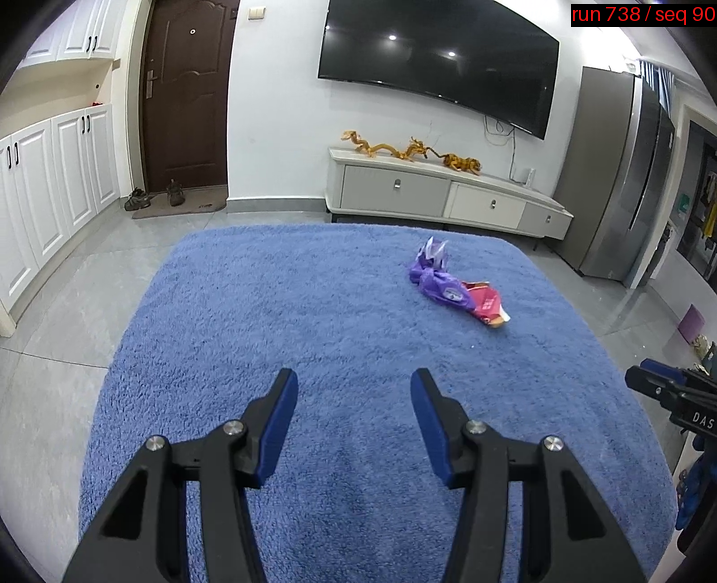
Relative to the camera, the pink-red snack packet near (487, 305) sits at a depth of 26.8 centimetres.
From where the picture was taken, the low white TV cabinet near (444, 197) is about 138.5 centimetres away.
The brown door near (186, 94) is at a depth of 133.9 centimetres.
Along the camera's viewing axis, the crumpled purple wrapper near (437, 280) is 27.9 centimetres out.
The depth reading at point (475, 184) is 135.0 centimetres.
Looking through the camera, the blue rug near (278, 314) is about 25.4 centimetres away.
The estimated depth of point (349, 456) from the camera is 16.1 centimetres.
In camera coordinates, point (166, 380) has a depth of 17.9 centimetres.
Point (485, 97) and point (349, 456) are 186.1 centimetres apart.
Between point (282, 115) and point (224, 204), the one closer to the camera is point (282, 115).
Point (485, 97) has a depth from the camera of 118.2 centimetres.
